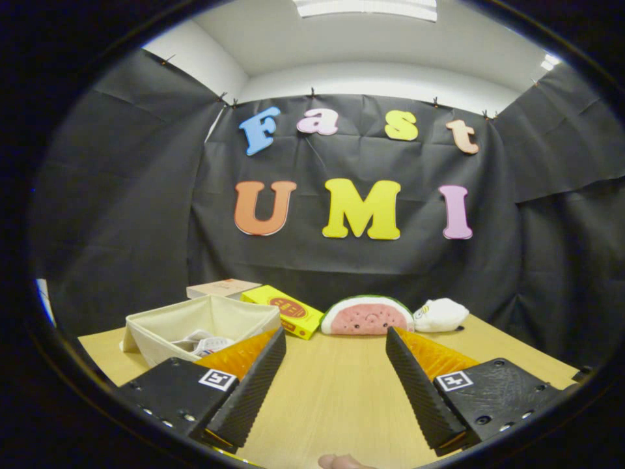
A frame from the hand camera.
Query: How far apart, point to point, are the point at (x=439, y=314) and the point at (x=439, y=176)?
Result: 767 mm
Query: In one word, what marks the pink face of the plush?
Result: Dots
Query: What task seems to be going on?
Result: The open gripper seems to be getting ready to pick up an item from the table.
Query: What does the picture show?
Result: A fisheye view past two gripper jaws shows a wooden table with a cream bin, boxes and soft-looking items in front of a black backdrop with colourful letters.
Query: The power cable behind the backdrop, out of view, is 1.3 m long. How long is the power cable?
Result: The power cable is 1.3 m long.
